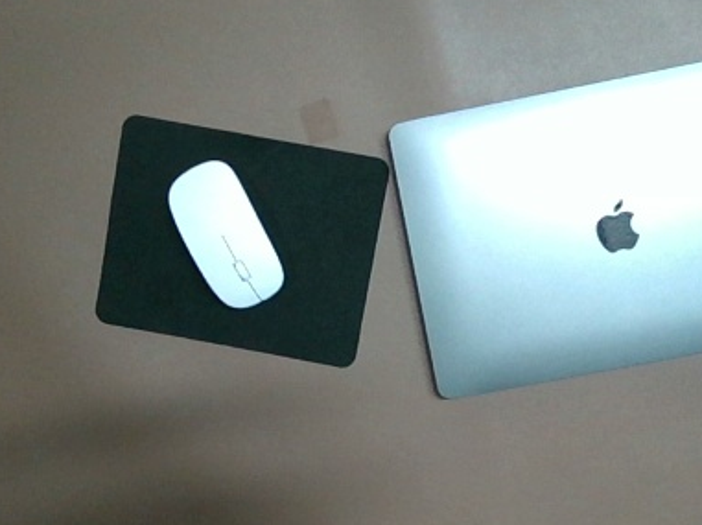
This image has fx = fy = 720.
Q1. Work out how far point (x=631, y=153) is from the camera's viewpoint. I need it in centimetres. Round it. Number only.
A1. 52

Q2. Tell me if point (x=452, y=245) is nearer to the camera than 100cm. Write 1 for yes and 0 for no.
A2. 1

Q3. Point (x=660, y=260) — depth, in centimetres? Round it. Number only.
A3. 52

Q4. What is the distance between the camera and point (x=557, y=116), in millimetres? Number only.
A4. 528

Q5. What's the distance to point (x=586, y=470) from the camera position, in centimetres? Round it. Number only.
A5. 54

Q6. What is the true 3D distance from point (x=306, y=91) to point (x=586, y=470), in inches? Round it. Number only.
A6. 14

